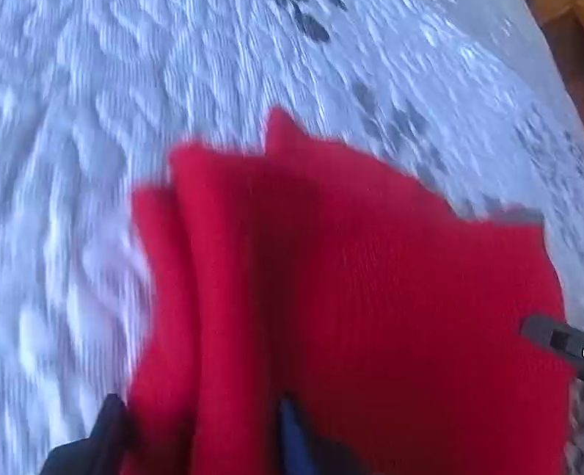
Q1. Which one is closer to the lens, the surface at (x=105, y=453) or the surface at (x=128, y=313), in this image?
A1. surface at (x=105, y=453)

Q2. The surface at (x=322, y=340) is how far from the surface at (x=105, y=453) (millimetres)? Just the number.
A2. 85

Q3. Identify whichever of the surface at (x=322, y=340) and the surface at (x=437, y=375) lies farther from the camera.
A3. surface at (x=437, y=375)

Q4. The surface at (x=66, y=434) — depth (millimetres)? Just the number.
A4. 108

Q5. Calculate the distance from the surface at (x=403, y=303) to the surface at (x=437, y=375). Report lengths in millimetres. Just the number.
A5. 34

